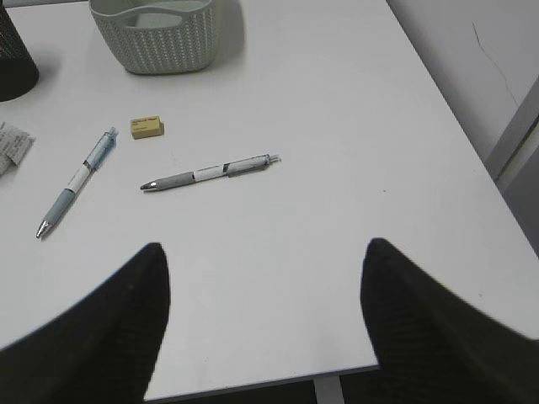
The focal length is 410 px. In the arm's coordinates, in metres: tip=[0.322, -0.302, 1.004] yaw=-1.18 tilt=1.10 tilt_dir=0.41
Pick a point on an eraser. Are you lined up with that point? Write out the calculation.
Eraser: at (148, 126)
Going straight down, the gripper lands: below the picture
Offset right in the picture ≈ -0.135 m
Offset up in the picture ≈ 0.287 m
Picture right, in the arm's axes = (cos(yaw), sin(yaw)) = (cos(-1.18), sin(-1.18)) = (0.381, -0.925)
Picture up, in the arm's axes = (-sin(yaw), cos(yaw)) = (0.925, 0.381)
Move = offset right × picture right + offset up × picture up = -0.135 × (0.381, -0.925) + 0.287 × (0.925, 0.381) = (0.214, 0.234) m
Target = tip + move = (0.322, -0.302) + (0.214, 0.234) = (0.536, -0.068) m
Distance to move = √(0.214² + 0.234²) = 0.317 m
Lined up (within 0.02 m)? 0.317 ≥ 0.02, so no
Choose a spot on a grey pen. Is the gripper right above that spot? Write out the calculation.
Grey pen: at (105, 145)
Going straight down, the gripper lands: below the picture
Offset right in the picture ≈ -0.178 m
Offset up in the picture ≈ 0.264 m
Picture right, in the arm's axes = (cos(yaw), sin(yaw)) = (cos(-1.18), sin(-1.18)) = (0.381, -0.925)
Picture up, in the arm's axes = (-sin(yaw), cos(yaw)) = (0.925, 0.381)
Move = offset right × picture right + offset up × picture up = -0.178 × (0.381, -0.925) + 0.264 × (0.925, 0.381) = (0.176, 0.265) m
Target = tip + move = (0.322, -0.302) + (0.176, 0.265) = (0.498, -0.037) m
Distance to move = √(0.176² + 0.265²) = 0.318 m
Lined up (within 0.02 m)? 0.318 ≥ 0.02, so no
